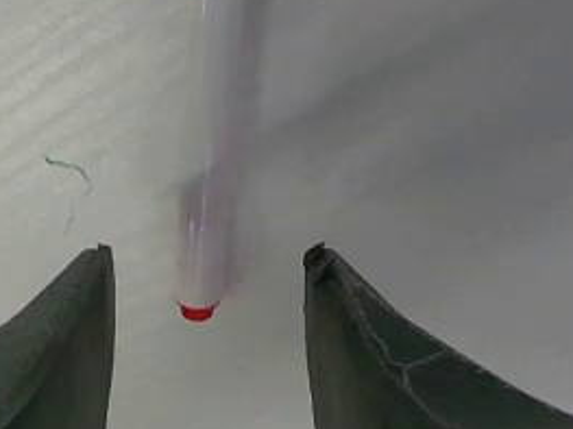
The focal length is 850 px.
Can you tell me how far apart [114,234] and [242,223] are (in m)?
0.026

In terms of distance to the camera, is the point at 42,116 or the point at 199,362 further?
the point at 199,362

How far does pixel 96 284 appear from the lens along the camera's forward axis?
126 mm

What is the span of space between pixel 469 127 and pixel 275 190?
0.122 feet

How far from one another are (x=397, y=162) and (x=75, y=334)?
7.5cm

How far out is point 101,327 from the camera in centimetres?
11.3

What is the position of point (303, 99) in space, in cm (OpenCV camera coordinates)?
(0.3, -2.1, 15.1)

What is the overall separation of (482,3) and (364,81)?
0.023 meters

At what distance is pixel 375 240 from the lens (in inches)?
6.63

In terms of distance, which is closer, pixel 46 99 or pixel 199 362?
pixel 46 99

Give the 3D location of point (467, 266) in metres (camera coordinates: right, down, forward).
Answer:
(0.035, 0.010, 0.171)

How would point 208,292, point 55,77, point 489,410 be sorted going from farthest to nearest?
point 208,292, point 55,77, point 489,410

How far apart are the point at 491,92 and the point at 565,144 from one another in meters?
0.018

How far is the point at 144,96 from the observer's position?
0.152 m

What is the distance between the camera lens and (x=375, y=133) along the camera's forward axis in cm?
15.5

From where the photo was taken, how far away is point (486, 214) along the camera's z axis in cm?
16.4

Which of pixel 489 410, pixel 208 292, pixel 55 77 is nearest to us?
pixel 489 410

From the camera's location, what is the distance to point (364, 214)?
0.542 feet

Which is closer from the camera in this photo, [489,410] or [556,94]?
[489,410]

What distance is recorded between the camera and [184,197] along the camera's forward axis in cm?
16.4

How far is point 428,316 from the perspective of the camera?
0.586ft

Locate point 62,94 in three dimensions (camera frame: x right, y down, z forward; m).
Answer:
(-0.041, -0.022, 0.152)

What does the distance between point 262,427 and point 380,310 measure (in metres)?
0.096
